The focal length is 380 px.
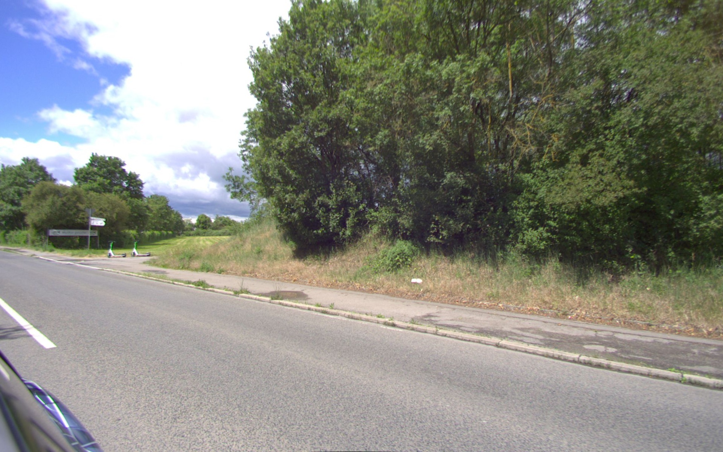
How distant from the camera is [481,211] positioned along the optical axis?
1088 cm

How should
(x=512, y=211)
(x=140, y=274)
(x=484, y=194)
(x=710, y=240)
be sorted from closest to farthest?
(x=710, y=240) < (x=512, y=211) < (x=484, y=194) < (x=140, y=274)

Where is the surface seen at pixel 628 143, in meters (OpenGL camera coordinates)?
(5.24, 1.51, -7.21)

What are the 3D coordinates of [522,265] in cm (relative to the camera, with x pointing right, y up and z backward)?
(389, -92, -876)

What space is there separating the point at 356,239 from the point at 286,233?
2794 mm

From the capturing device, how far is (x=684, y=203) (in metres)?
6.99

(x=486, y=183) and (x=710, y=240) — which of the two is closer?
(x=710, y=240)

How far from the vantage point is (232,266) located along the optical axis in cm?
1482

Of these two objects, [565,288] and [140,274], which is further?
[140,274]

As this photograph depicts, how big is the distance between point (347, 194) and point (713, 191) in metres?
9.16

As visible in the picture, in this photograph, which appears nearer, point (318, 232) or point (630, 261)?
point (630, 261)

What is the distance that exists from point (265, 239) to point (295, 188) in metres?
4.24

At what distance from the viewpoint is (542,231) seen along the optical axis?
28.8 ft

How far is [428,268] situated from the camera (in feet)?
33.7

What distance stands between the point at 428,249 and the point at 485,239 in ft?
5.63

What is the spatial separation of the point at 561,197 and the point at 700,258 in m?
2.68

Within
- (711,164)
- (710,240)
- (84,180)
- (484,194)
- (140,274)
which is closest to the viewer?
(710,240)

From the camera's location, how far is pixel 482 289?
8.57 meters

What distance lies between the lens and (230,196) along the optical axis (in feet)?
73.4

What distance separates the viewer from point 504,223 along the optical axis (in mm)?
9582

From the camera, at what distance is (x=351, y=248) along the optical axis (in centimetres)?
1298

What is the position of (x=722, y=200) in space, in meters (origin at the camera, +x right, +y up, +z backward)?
(7.04, 0.46, -7.22)

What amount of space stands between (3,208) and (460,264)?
76996 mm
